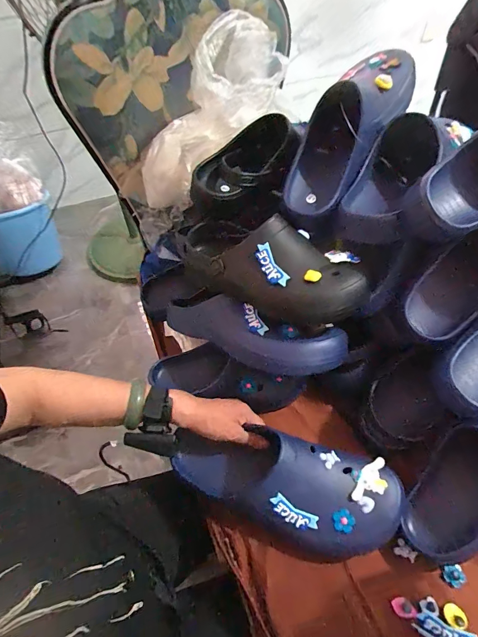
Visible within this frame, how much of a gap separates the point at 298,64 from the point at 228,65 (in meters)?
1.65

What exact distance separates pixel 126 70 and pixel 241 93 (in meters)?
0.23

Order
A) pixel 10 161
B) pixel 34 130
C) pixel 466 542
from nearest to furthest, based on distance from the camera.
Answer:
pixel 466 542 < pixel 10 161 < pixel 34 130

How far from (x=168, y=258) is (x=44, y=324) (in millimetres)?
901

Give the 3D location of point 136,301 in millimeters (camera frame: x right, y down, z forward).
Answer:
(-427, -70, 1506)

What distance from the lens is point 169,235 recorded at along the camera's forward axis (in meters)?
0.72

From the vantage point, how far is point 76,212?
1.98 m

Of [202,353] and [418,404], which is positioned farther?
[202,353]

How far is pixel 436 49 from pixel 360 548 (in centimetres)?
246.5

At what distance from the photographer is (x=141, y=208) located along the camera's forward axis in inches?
29.95

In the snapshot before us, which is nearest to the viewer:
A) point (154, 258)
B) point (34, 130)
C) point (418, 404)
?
point (418, 404)

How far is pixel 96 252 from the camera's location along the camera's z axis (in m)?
1.77

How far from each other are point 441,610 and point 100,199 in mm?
2082

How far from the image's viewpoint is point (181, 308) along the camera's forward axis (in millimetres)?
590

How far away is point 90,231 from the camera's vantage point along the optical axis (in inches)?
73.48

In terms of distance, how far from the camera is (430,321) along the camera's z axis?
1.586ft

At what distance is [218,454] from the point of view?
1.762 ft

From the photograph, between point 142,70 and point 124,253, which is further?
point 124,253

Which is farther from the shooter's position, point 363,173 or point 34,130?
point 34,130

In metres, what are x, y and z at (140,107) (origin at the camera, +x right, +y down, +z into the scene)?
(-0.179, -0.385, 0.661)

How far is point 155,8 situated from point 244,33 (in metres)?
0.17

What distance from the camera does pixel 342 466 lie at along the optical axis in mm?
461

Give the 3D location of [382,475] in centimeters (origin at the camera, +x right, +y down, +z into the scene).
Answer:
(17.9, 19.7, 45.6)
